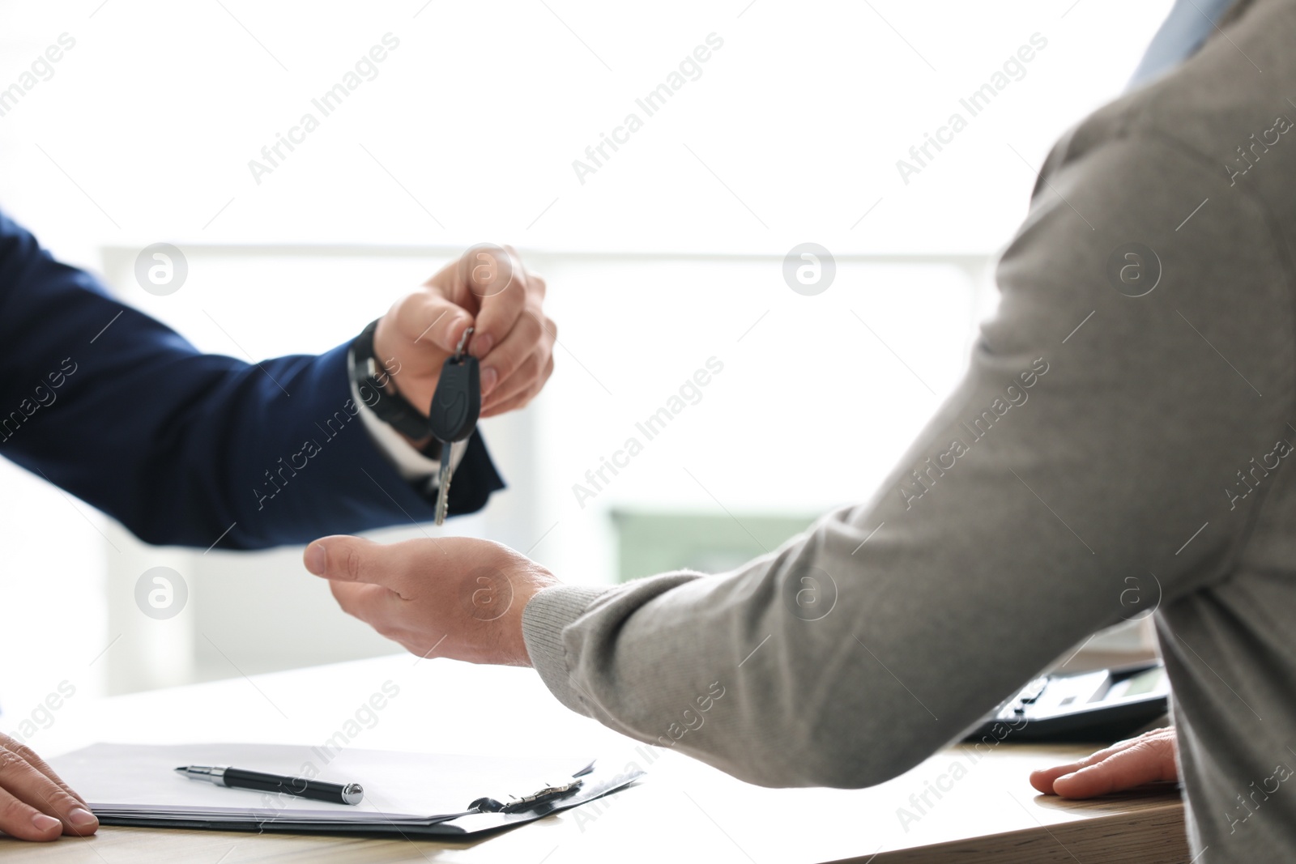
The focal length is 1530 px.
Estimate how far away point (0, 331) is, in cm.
142.3
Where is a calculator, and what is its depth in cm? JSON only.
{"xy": [1082, 708], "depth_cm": 108.4}
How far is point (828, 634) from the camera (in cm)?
78.3
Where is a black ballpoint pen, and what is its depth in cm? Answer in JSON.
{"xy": [275, 784], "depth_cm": 95.7}
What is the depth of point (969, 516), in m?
0.76
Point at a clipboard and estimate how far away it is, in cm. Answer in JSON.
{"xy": [381, 775], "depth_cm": 98.2}
